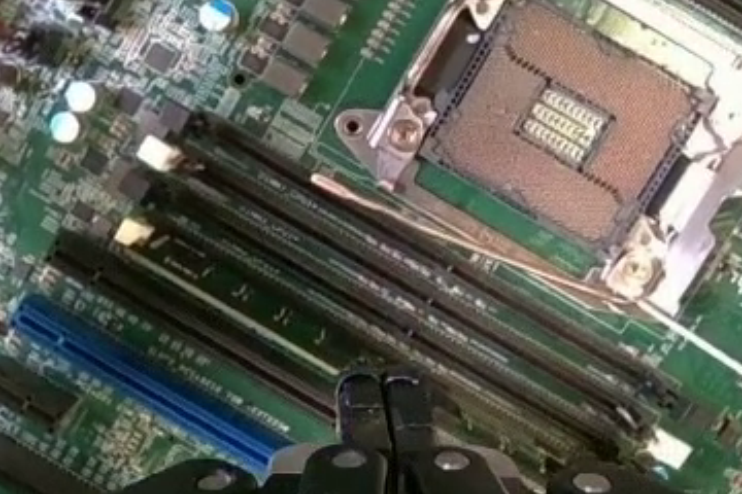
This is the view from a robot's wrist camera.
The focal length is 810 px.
Q: Width of the processor socket at (561, 122) please. Use meters. Return JSON.
A: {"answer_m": 0.059}
Q: The processor socket at (561, 122) — depth? Use meters. Return JSON.
A: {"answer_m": 0.213}
